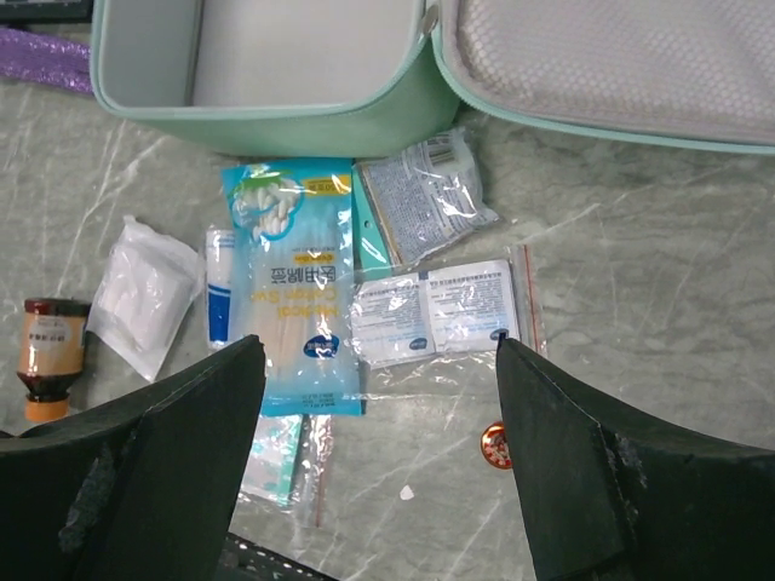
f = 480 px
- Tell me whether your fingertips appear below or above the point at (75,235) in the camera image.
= below
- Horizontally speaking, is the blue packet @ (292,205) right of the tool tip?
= no
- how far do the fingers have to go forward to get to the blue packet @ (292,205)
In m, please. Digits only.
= 0.164
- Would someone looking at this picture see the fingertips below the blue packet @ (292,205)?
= yes
